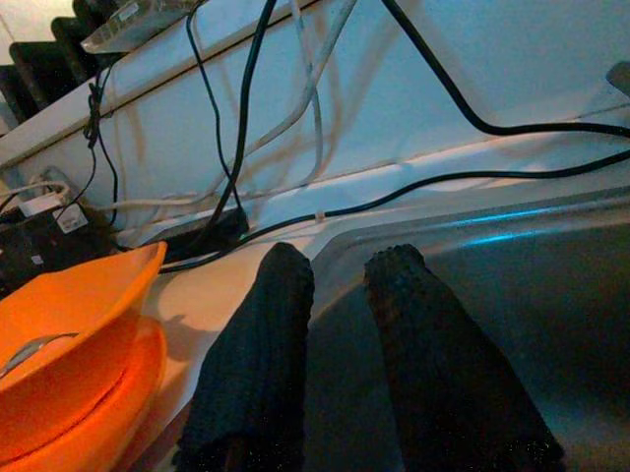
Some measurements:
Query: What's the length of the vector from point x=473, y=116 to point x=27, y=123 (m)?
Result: 0.623 m
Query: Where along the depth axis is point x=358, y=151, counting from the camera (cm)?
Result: 39.6 cm
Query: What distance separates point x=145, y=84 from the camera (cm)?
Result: 44.3 cm
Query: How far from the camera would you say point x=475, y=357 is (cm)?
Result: 6.2 cm
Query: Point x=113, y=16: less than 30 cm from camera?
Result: no
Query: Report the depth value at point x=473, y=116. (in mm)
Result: 262 mm
